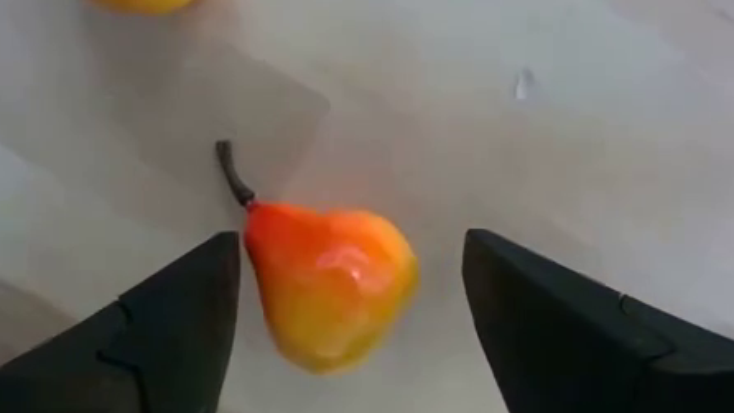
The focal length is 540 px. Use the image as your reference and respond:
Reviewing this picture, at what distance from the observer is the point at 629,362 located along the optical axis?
65mm

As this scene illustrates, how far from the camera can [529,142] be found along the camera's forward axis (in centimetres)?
11.8

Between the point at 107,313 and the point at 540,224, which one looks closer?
the point at 107,313

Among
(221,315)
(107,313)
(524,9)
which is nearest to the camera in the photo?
(107,313)

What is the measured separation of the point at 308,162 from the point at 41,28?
0.064 meters

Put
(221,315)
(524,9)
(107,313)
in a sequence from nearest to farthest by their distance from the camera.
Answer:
(107,313), (221,315), (524,9)

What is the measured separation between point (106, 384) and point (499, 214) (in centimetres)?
9.0

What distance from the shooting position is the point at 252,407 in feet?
0.423

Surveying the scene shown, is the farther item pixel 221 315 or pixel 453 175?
pixel 453 175

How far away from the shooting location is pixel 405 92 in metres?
0.114

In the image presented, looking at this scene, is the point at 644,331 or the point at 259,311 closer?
the point at 644,331

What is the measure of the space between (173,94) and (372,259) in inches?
2.17

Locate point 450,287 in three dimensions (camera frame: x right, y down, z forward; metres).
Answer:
(0.018, 0.018, 0.125)

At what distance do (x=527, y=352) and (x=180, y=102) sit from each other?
3.25 inches

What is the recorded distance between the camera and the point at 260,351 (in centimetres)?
12.6

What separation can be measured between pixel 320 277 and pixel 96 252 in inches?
2.22

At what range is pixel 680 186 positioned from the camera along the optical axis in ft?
0.400

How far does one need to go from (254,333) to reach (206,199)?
0.033 metres

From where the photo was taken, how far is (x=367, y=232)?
105 millimetres

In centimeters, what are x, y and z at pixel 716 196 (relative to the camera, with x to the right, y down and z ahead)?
(7.5, -0.2, 12.3)

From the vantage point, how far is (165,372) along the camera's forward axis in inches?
2.57

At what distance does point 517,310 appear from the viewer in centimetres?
8.9

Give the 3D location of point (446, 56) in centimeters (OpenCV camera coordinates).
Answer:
(1.7, -3.1, 11.2)
